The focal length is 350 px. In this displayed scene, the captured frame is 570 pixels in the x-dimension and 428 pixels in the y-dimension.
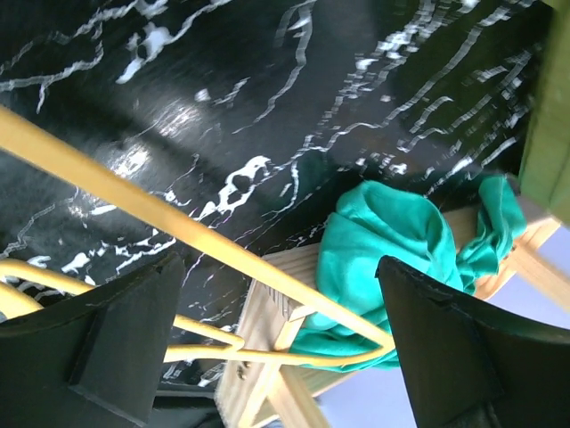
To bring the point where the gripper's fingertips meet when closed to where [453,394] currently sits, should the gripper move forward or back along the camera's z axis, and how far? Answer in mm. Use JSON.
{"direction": "back", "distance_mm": 64}

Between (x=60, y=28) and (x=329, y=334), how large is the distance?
0.28m

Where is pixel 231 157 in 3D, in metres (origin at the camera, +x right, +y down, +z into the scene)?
(-0.031, -0.033, 0.193)

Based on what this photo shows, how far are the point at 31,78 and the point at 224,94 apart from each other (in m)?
0.08

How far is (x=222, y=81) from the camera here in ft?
0.53

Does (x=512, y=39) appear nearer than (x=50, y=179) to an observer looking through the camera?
No

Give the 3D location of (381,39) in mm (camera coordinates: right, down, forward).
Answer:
(55, -101, 197)

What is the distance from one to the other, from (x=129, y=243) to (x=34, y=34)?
109 mm

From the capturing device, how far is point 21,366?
0.06 metres

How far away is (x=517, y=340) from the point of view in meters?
0.06

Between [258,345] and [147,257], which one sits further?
[258,345]

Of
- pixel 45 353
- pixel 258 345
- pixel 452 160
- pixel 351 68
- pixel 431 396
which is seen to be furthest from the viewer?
pixel 452 160

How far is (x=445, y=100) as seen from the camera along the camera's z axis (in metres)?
0.27

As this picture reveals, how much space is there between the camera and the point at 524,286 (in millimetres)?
705

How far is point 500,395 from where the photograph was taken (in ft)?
0.22

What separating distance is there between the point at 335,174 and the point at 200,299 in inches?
5.43

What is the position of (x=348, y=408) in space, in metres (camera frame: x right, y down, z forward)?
(0.135, 0.413, 0.743)

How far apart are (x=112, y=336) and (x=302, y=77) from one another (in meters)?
0.15

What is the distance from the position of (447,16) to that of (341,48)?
8.2 centimetres

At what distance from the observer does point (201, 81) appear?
0.515 ft

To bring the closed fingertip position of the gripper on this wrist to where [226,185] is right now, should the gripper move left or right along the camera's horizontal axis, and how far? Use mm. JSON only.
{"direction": "left", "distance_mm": 33}

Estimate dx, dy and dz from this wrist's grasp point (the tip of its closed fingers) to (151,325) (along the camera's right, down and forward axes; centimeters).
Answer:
(-4.2, 1.6, -3.5)

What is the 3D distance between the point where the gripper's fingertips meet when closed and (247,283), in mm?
143

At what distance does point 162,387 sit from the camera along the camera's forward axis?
325mm

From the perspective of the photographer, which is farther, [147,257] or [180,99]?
[147,257]

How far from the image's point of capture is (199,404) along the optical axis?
39.4 cm

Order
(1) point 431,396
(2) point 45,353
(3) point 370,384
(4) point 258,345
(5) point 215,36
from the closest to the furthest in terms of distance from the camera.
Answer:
1. (2) point 45,353
2. (1) point 431,396
3. (5) point 215,36
4. (4) point 258,345
5. (3) point 370,384
